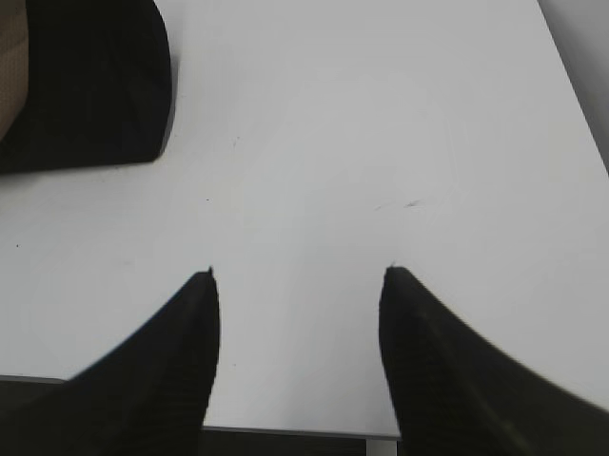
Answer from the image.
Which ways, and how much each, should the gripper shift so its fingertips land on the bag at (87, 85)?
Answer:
left 6.2 inches / up 0.5 inches / forward 10.6 inches
